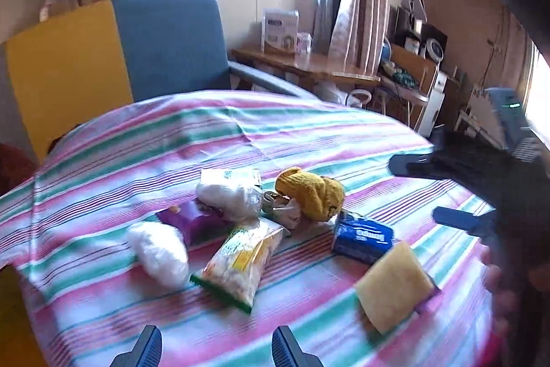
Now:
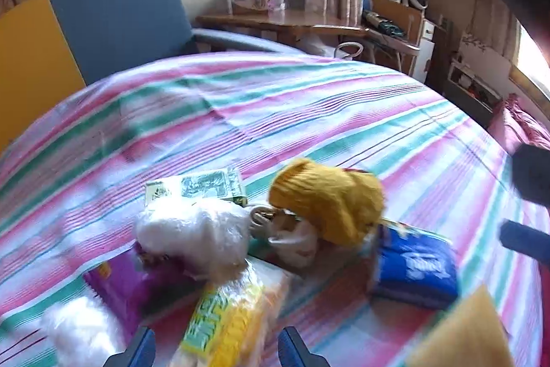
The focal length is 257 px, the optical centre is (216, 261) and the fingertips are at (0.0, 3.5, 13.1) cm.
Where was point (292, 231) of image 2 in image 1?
[286, 204]
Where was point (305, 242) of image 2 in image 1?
[293, 211]
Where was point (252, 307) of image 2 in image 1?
[261, 237]
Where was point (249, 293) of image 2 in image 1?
[259, 231]
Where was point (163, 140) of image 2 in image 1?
[208, 149]
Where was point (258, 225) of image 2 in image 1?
[267, 200]
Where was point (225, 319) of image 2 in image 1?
[245, 240]
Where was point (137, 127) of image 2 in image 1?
[190, 136]
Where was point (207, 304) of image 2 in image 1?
[235, 233]
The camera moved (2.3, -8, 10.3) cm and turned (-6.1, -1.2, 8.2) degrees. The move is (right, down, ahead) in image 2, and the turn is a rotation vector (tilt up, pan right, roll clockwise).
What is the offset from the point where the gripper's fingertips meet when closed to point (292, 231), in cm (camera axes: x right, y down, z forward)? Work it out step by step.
Match in image 1: (286, 204)
Lens distortion: too large to triangulate
Depth by eye ≈ 15.0 cm
Right of the camera ≈ 4.6 cm
Down from the camera ≈ -1.8 cm
From the fingertips = (right, down, depth) - fingertips = (4.6, -1.8, 15.0) - (0.0, 3.5, 13.1) = (4.6, -5.3, 1.9) cm
Between the fingers? no
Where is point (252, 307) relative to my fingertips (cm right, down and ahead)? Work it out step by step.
Match in image 1: (261, 237)
Lens distortion: small
Corrected for the turn = (261, 237) rotated by (6.1, 1.2, -8.2) degrees = (261, 202)
Parallax in y = 202 - 307 = -105 px
Pixels from centre = 202 - 261 = -59 px
Depth = (focal length × move down - pixels from centre × move ahead) / parallax = (257 × (-8) - (-59) × 10.3) / (-105) = (-2056 - (-607.7)) / (-105) = -1448.3 / (-105) = 13.8 cm
Right of the camera = (x - centre x) × depth / focal length = (252 - 216) × 13.8 / 257 = 1.9 cm
Down from the camera = (y - centre y) × depth / focal length = (307 - 261) × 13.8 / 257 = 2.5 cm
From the fingertips = (right, down, depth) - fingertips = (1.9, 2.5, 13.8) - (0.0, 3.5, 13.1) = (1.9, -1.0, 0.7) cm
Between the fingers? maybe
